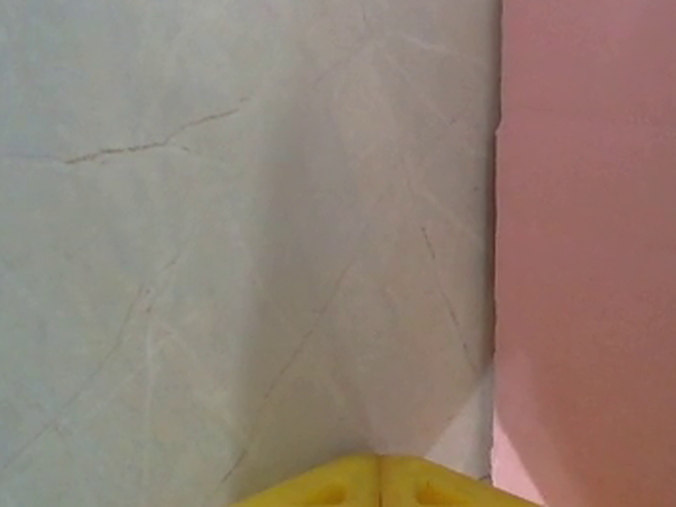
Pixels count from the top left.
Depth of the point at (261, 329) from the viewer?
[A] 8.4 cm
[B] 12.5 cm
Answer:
A
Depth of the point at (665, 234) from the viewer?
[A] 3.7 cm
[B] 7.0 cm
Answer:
B
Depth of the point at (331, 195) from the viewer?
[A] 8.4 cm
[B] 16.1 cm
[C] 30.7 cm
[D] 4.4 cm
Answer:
A
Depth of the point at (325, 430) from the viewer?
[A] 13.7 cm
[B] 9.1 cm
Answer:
B
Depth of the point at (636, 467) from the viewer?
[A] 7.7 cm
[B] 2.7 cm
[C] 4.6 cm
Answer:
A
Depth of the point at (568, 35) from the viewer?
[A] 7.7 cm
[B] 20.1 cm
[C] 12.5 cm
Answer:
A
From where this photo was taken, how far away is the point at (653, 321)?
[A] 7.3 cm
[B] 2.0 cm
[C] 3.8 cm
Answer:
A
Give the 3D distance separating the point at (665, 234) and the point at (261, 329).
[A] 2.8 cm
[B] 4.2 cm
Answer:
B
